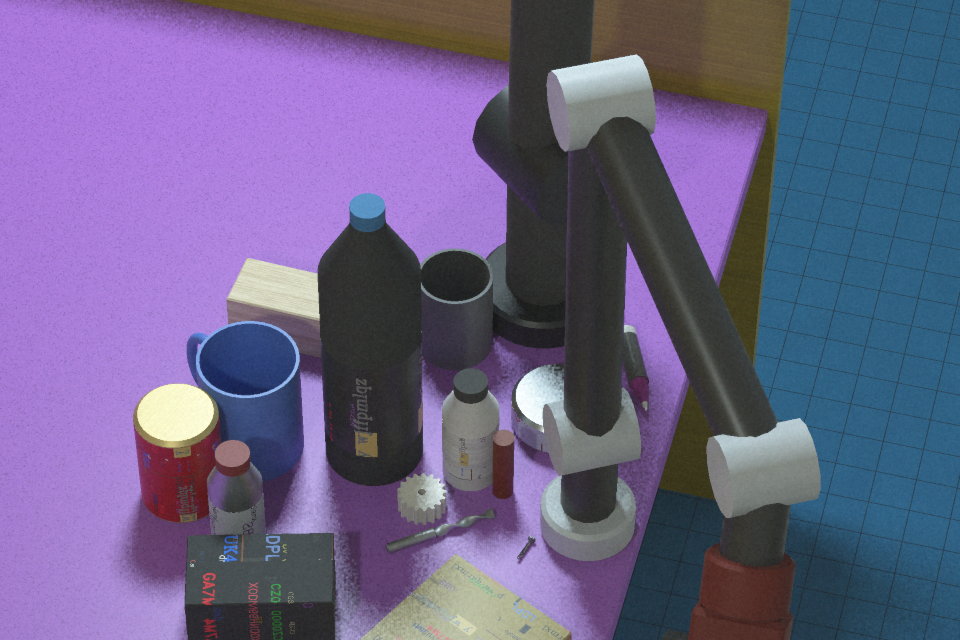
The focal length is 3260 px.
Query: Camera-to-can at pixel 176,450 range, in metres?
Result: 2.80 m
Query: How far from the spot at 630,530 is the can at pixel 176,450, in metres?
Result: 0.40 m
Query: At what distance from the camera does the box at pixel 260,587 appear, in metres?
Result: 2.74 m
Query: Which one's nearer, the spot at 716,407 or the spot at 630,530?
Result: the spot at 716,407
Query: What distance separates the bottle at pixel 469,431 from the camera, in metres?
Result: 2.85 m
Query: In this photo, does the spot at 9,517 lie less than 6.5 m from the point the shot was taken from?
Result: yes
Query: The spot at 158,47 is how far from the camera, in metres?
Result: 3.30 m
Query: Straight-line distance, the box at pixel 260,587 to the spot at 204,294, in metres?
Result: 0.42 m
